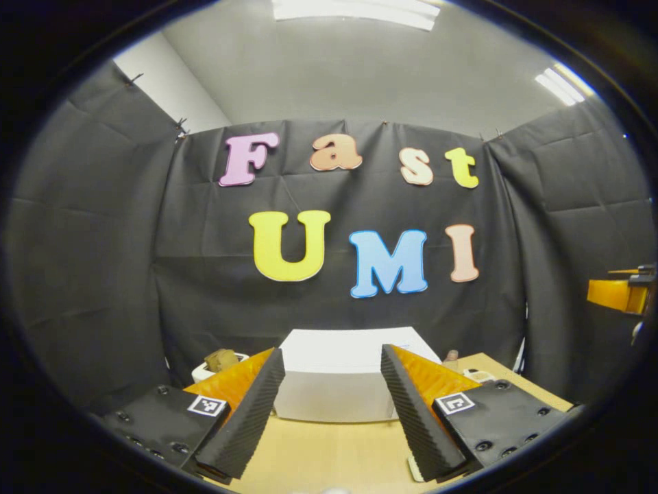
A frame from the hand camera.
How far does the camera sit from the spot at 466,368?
637 millimetres
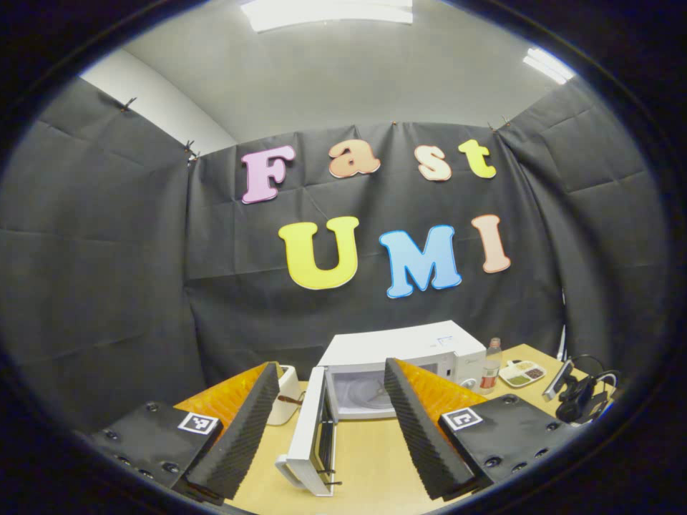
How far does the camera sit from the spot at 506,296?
920 millimetres
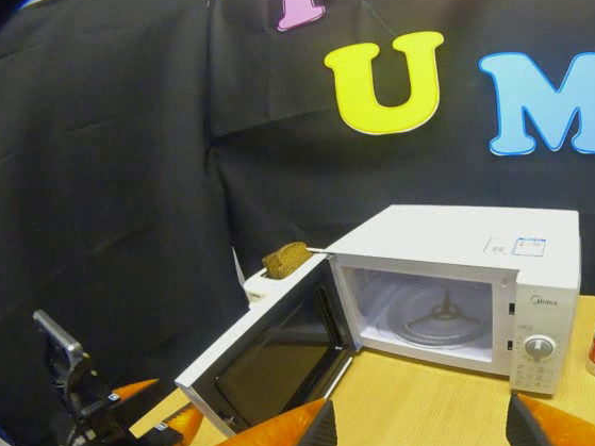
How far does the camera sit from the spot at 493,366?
430 millimetres
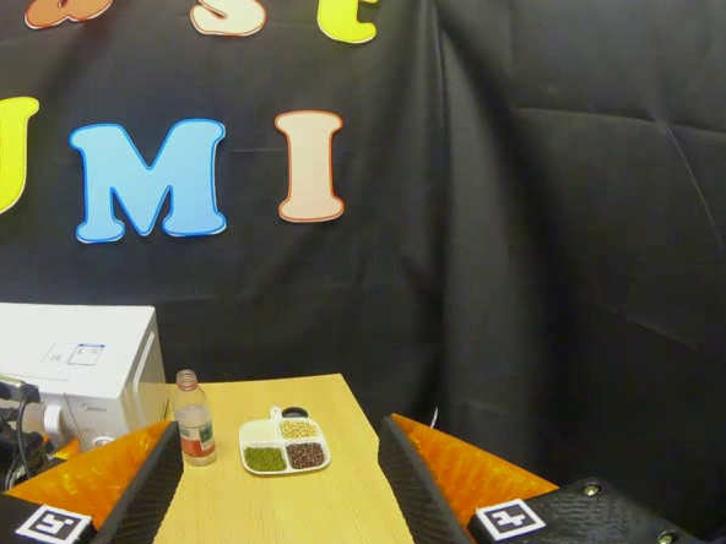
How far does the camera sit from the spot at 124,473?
90 millimetres
